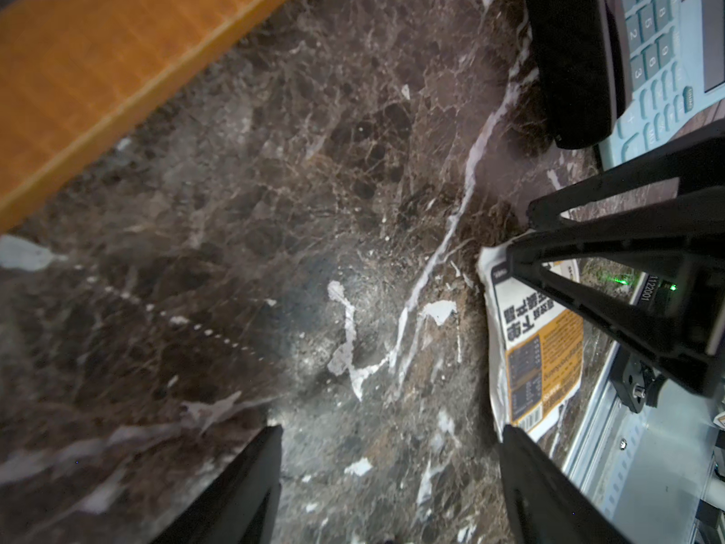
Q: Gripper needs to face the light-blue calculator at pixel column 668, row 62. What's the shift across and up/down? (in cm)
A: 18.6 centimetres to the right, 11.3 centimetres up.
Q: How far forward, along the gripper's axis, is the light-blue calculator at pixel column 668, row 62 from the tips of the jaws? (in cm)
A: About 18.0 centimetres.
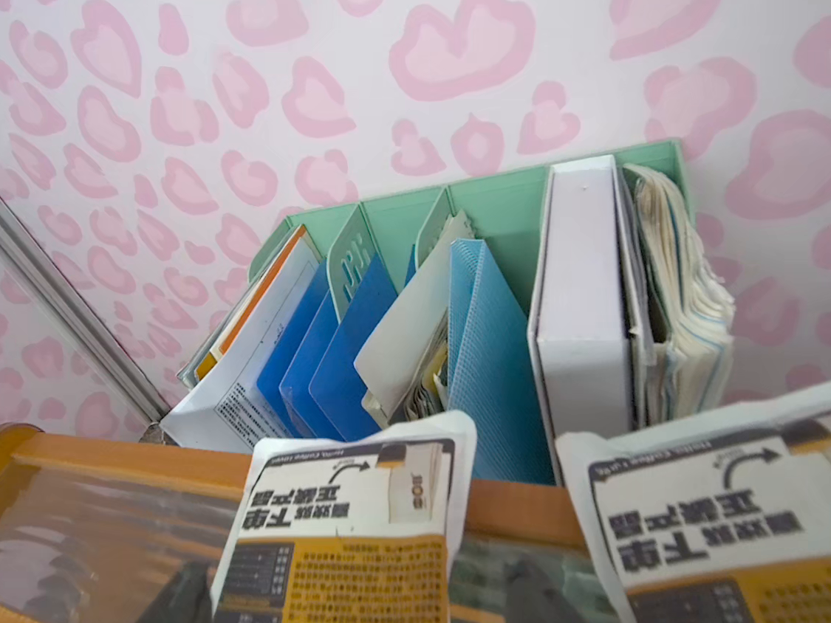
Q: Gripper needs to face the orange-yellow pouch at pixel column 341, row 592. What's the shift across and up/down? (in cm)
A: 0.5 centimetres to the left, 5.4 centimetres down.
Q: How far forward, along the gripper's axis, is the orange-yellow pouch at pixel column 341, row 592 from the tips of the jaws? (in cm)
A: About 3.8 centimetres.
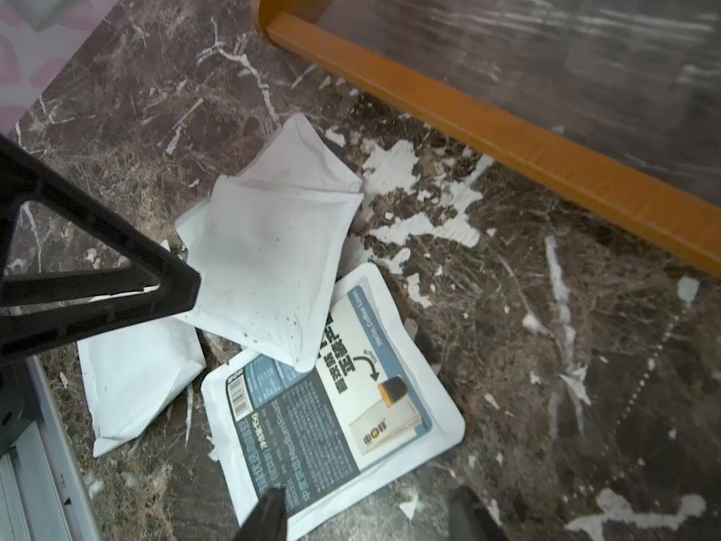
Q: Gripper needs to face the plain white pillow pouch at pixel column 267, row 266. What's the shift across and up/down? (in cm)
A: 5.9 centimetres to the left, 0.7 centimetres up.
Q: How far forward, along the gripper's axis, is the blue-and-dark block label at pixel column 331, row 419 from the tips of the jaws? (in cm)
A: About 8.2 centimetres.
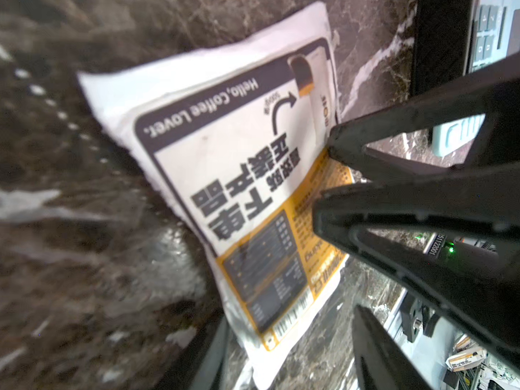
Q: Gripper needs to face the orange pouch at pixel column 236, row 177. What's the shift across and up/down? (in cm)
A: 1.8 centimetres to the left, 5.2 centimetres up.
Q: How far forward, along the gripper's axis, is the orange pouch at pixel column 236, row 177 from the tips of the jaws? (in cm)
A: About 1.3 centimetres.
